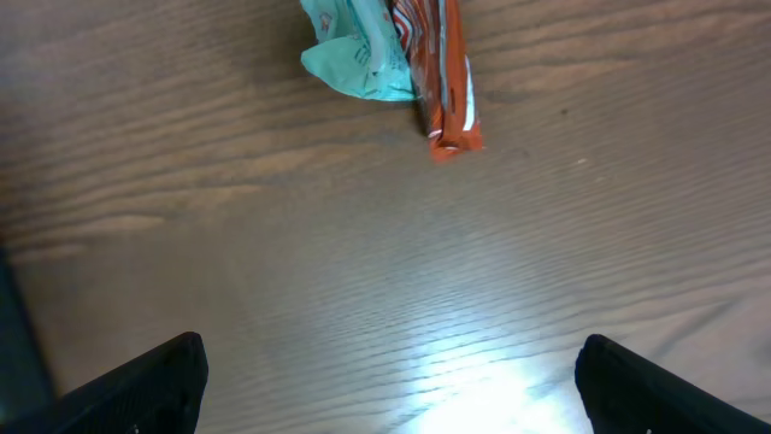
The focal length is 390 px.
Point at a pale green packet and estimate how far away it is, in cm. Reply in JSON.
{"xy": [357, 59], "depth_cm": 22.5}
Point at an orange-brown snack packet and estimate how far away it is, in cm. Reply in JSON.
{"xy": [451, 122], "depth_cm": 23.7}
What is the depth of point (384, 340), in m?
0.276
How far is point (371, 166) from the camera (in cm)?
27.1
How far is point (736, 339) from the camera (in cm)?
27.2
